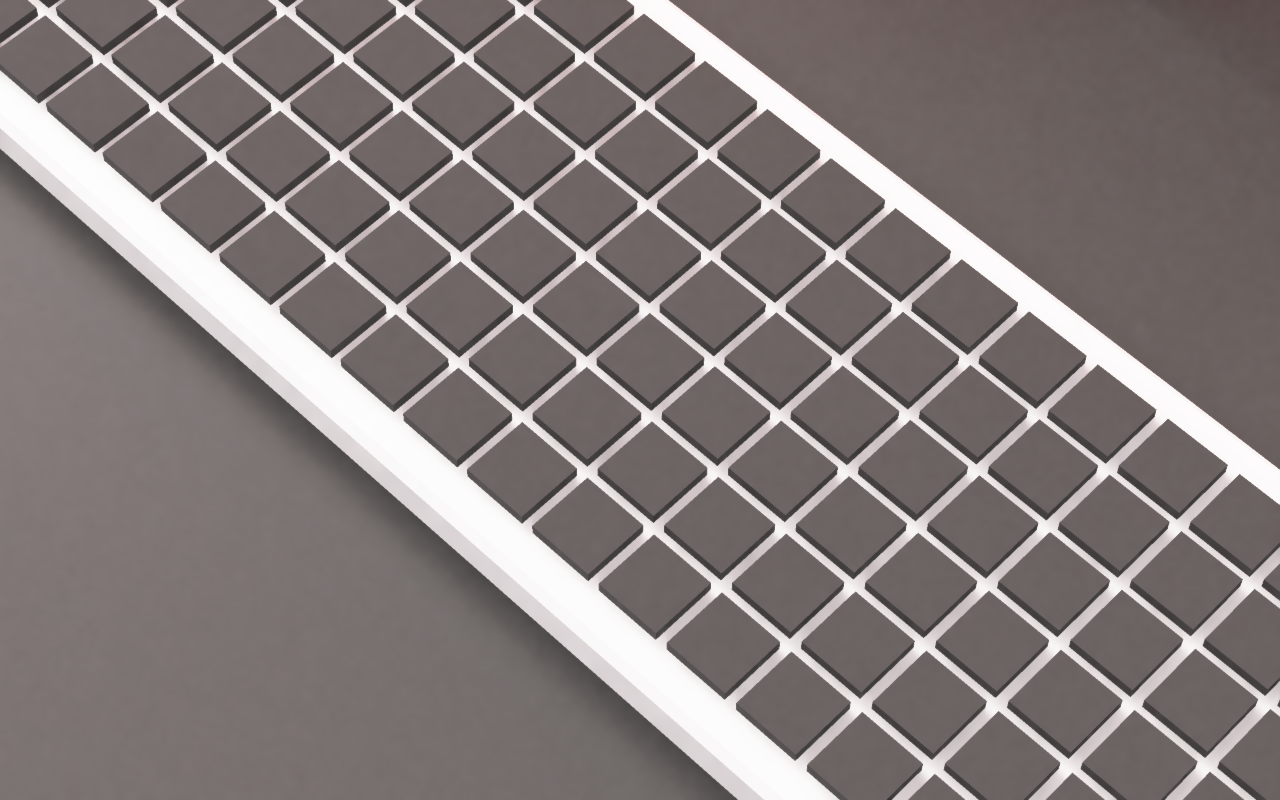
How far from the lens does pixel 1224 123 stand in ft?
2.385

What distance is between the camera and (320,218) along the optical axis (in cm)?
68.9

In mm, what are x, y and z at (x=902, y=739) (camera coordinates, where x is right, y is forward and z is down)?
(52, 629, 67)

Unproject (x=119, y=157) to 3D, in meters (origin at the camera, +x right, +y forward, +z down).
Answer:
(-0.113, 0.697, -0.053)

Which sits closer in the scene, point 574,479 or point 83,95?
point 574,479

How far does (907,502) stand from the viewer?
65.4 cm

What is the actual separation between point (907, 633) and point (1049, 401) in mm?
64

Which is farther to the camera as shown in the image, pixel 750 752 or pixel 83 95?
pixel 83 95

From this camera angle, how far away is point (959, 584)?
2.114ft

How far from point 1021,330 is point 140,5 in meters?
0.211

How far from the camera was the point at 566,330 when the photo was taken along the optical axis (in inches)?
26.57

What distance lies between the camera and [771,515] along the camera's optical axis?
656mm

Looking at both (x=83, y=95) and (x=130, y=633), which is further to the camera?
(x=83, y=95)

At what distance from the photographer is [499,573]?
653mm

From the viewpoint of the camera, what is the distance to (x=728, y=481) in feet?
2.164

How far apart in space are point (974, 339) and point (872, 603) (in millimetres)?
66

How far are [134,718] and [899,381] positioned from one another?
0.172 m

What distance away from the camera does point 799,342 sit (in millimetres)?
674

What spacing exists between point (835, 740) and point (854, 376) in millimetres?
84

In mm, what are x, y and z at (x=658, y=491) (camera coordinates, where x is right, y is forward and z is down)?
(4, 655, 19)

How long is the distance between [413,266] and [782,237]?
0.079 meters
